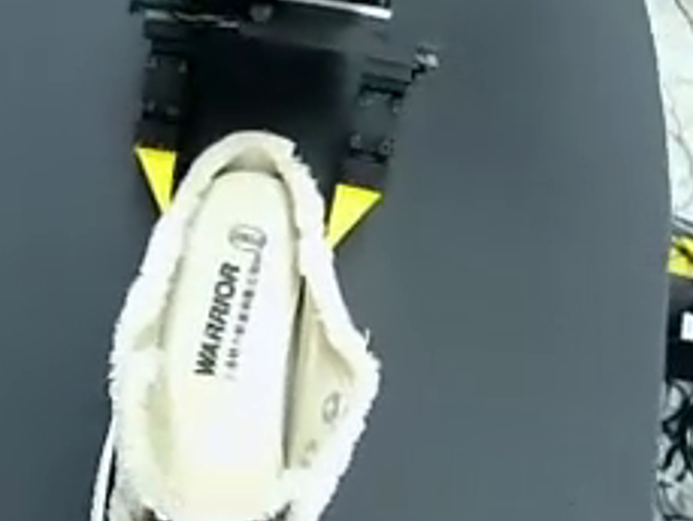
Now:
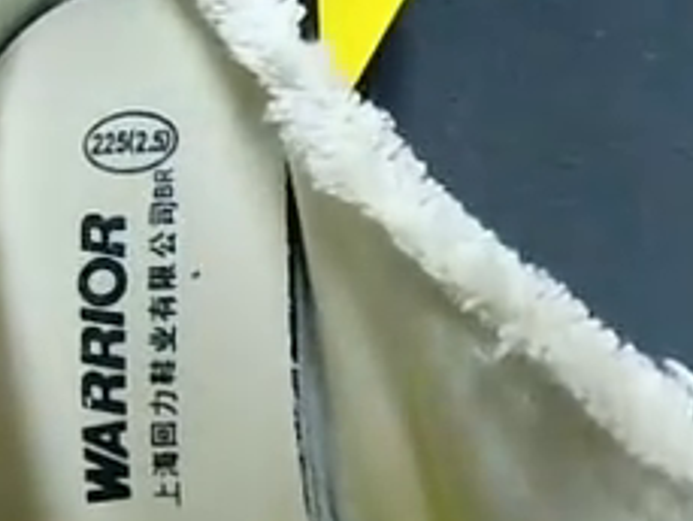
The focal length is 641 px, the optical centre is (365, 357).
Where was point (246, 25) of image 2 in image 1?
[304, 211]
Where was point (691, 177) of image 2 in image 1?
[486, 299]
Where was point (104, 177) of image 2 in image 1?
[235, 249]
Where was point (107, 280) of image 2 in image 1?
[229, 288]
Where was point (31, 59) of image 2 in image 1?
[212, 191]
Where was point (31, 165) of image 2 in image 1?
[207, 236]
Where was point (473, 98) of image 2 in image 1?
[388, 247]
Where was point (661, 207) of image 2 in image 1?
[466, 311]
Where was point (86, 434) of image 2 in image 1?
[206, 344]
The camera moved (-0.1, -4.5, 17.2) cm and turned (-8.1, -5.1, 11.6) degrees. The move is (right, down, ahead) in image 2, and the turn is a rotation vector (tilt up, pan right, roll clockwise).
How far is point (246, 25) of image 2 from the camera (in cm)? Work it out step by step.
Same point in image 1: (304, 211)
Lens distortion: too large to triangulate
Depth ≈ 8.5 cm
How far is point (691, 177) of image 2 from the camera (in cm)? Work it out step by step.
Same point in image 1: (486, 299)
Lens distortion: too large to triangulate
Depth ≈ 13.7 cm
